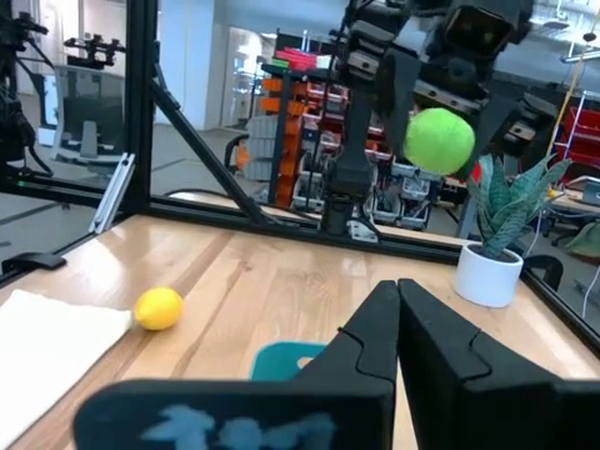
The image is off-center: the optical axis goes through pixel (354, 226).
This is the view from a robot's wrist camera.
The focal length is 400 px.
Input: Output the position of the green ball minus the position of the fingertips, along camera axes x right, y down, z forward, in cm.
Output: (5.0, -7.9, 17.2)
Input: How many cm is the lemon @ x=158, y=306 from the camera along each axis? The axes are x right, y down, z forward; give signed x, y, z.
Output: (-18.6, 7.7, 37.8)
